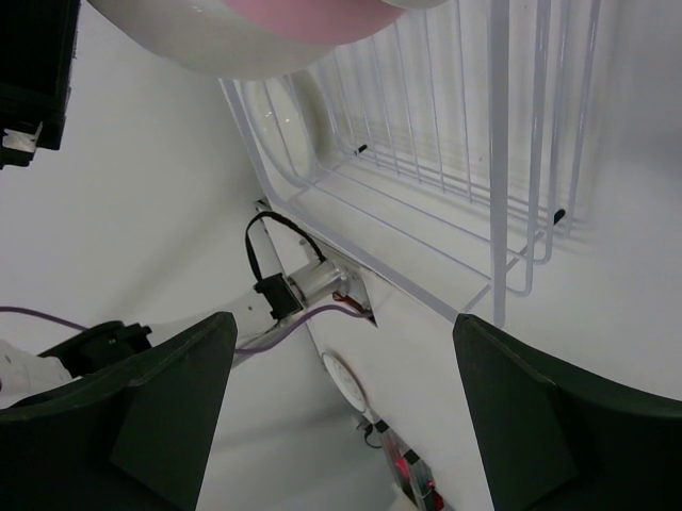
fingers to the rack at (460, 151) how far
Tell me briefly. Roughly 249 mm.
